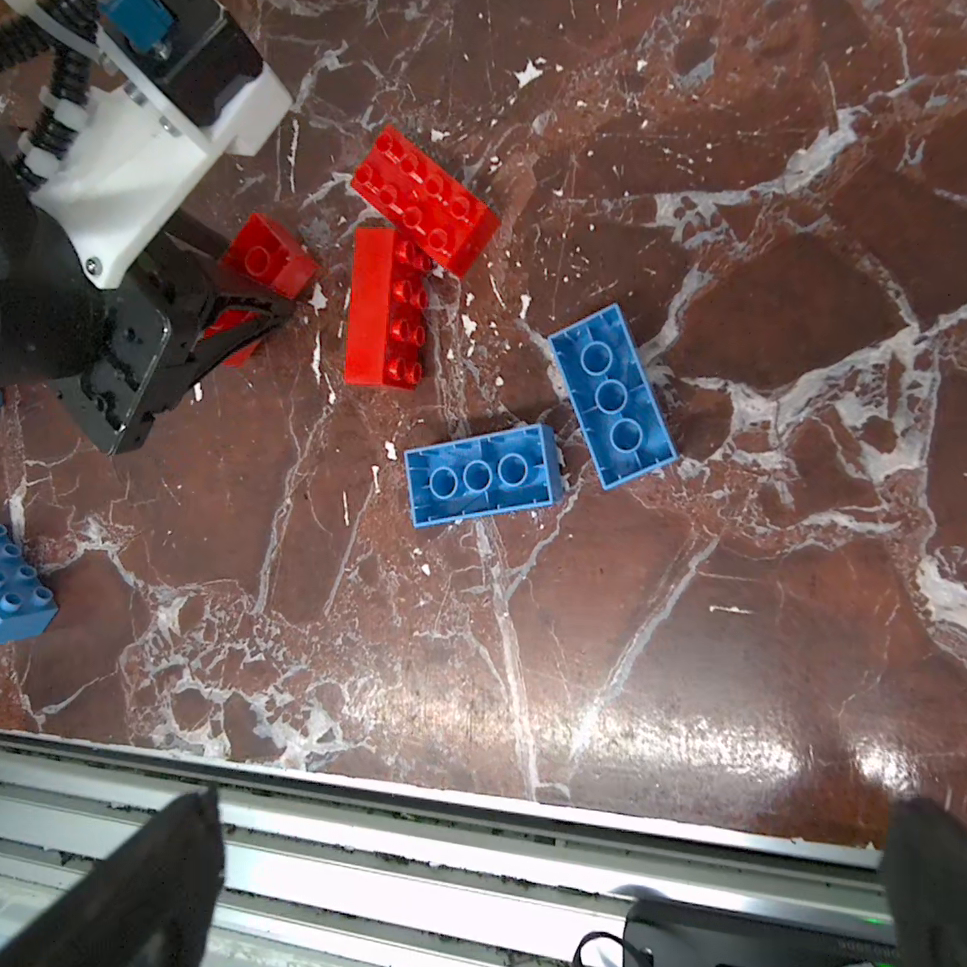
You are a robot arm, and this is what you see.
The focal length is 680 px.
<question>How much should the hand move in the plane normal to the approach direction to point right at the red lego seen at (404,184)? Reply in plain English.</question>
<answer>Shift 0.059m left and 0.047m up.</answer>
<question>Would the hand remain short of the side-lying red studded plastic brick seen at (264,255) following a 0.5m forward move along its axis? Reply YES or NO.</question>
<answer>NO</answer>
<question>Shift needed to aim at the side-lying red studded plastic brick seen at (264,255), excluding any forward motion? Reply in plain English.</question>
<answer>Approximately 0.126m left and 0.018m up.</answer>
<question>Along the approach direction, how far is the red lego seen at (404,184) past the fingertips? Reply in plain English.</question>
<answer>About 0.261m, forward only.</answer>
